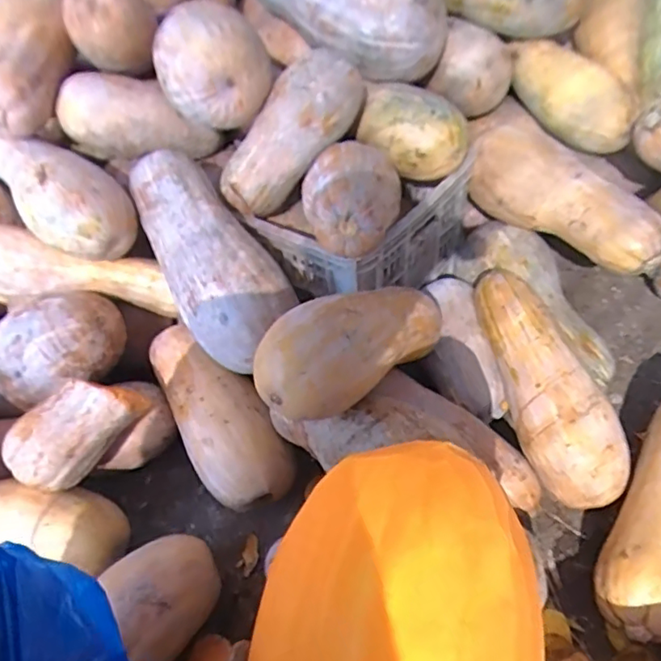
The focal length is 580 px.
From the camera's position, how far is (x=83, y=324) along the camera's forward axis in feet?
2.590

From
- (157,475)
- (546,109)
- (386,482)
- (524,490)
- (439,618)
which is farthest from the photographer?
(546,109)

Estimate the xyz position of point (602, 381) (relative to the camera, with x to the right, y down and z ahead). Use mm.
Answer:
(393, 74, 839)

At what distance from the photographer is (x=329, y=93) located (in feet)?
2.712

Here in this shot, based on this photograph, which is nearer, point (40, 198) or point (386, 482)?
point (386, 482)

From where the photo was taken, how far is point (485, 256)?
3.155 ft

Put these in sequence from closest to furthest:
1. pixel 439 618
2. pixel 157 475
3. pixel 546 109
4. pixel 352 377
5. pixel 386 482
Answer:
pixel 439 618 → pixel 386 482 → pixel 352 377 → pixel 157 475 → pixel 546 109

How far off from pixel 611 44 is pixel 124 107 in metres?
0.827

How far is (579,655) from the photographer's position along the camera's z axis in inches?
24.85

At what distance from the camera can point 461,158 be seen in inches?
35.40

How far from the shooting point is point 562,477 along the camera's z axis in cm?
73.8

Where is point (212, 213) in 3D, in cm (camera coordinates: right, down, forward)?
(-16.4, -16.2, 80.4)

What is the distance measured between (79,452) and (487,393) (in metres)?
0.552

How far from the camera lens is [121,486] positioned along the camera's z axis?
2.868 ft

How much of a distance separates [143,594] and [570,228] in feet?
2.511

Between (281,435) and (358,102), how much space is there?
1.651ft

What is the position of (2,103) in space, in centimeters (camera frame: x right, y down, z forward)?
(-44.1, -30.4, 77.9)

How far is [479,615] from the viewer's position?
1.064ft

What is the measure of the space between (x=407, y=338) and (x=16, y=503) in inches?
21.38

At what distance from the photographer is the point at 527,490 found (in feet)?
2.431

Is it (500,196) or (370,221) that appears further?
(500,196)

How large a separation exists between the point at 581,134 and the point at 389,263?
0.409 m
